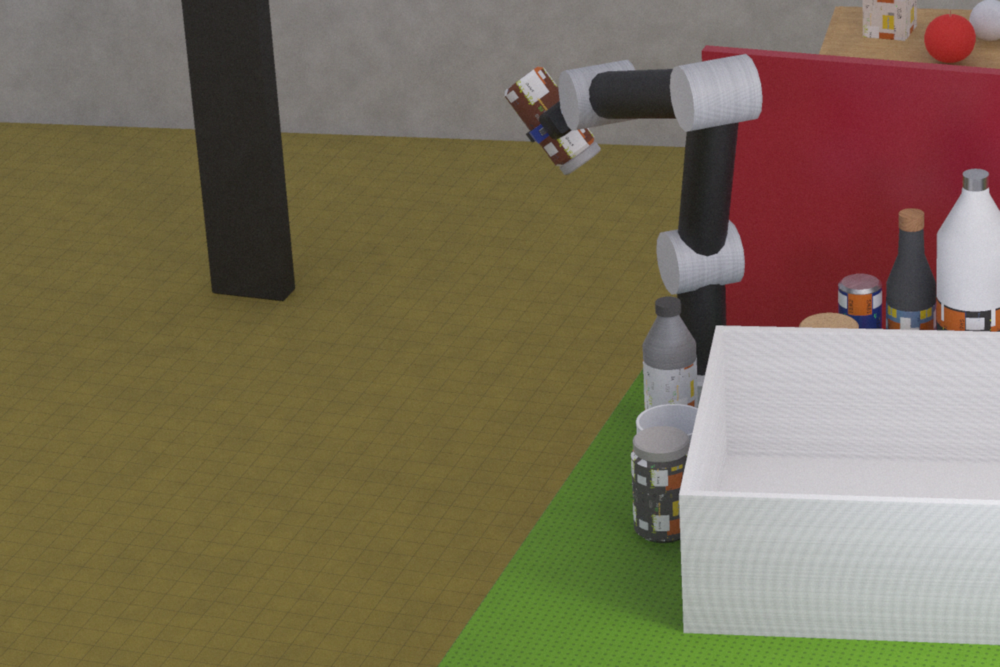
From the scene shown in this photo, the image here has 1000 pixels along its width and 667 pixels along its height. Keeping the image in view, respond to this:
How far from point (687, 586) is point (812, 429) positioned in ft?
1.33

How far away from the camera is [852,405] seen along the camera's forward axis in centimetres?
366.0

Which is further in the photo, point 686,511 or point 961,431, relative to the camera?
point 961,431

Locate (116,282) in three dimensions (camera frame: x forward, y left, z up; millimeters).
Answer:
(6262, 765, 102)

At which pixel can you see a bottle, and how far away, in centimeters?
[669, 358], 368.3 centimeters

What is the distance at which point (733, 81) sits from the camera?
3602 mm

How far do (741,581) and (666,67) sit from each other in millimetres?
3414

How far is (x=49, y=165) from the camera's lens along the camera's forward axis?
6.82 meters

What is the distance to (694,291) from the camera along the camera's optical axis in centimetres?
378.7

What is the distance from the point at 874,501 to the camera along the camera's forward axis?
326.6cm

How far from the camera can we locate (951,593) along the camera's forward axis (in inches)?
129.97

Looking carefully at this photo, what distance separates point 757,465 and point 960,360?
271 mm

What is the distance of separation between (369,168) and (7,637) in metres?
1.91

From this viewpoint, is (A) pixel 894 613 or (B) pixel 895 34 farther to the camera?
(B) pixel 895 34

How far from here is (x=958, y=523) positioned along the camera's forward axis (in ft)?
10.70

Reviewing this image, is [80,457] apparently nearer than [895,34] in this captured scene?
No

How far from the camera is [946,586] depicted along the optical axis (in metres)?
3.30

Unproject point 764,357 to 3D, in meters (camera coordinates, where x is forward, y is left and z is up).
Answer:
(3.650, -0.307, -0.028)
